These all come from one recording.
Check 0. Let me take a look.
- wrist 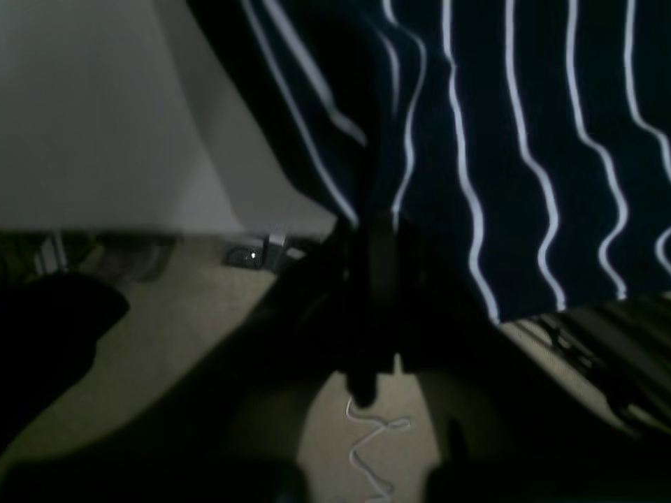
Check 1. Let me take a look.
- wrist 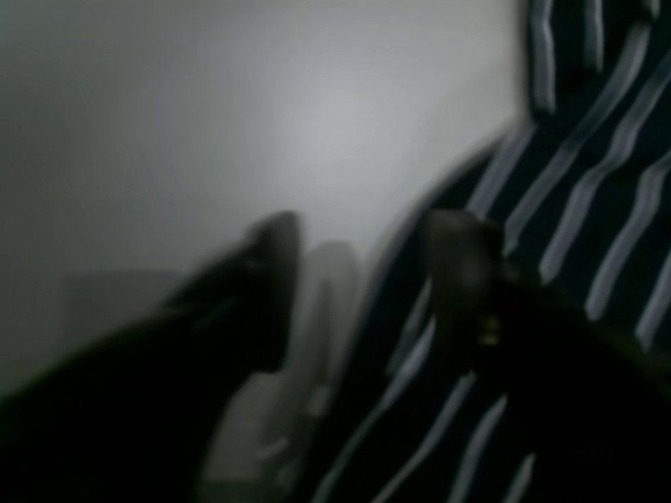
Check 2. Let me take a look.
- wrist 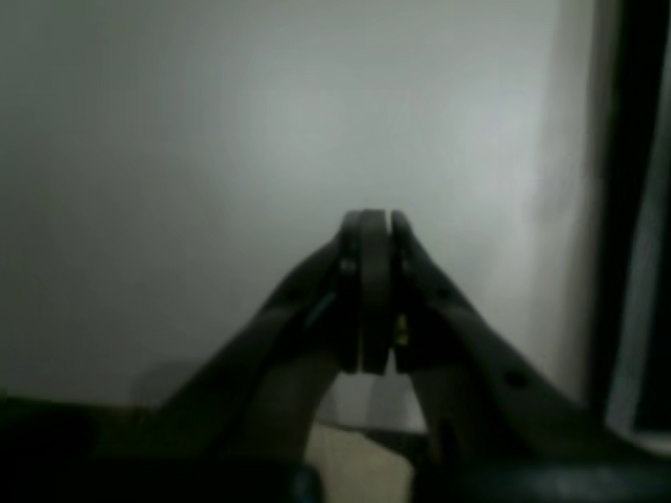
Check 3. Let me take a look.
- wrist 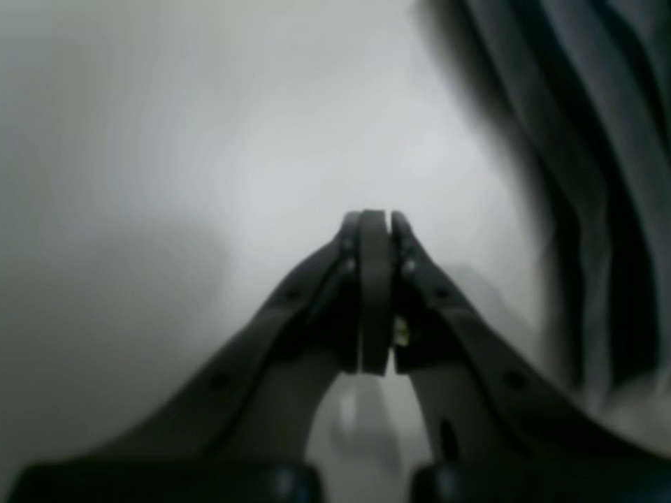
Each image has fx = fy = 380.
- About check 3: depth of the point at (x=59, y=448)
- 0.210 m
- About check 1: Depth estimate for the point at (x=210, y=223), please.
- 0.186 m
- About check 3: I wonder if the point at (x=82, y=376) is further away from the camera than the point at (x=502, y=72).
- yes
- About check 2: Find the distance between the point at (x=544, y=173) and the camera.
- 0.160 m
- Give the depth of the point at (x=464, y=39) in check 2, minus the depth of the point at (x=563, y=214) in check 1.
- 0.023 m
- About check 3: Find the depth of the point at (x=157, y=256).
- 0.197 m
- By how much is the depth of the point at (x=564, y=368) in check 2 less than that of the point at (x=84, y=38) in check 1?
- 0.047 m
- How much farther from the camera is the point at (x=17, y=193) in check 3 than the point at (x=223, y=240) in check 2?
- 0.030 m
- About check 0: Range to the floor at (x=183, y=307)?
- 0.945 m
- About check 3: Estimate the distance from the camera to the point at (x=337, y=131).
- 0.186 m
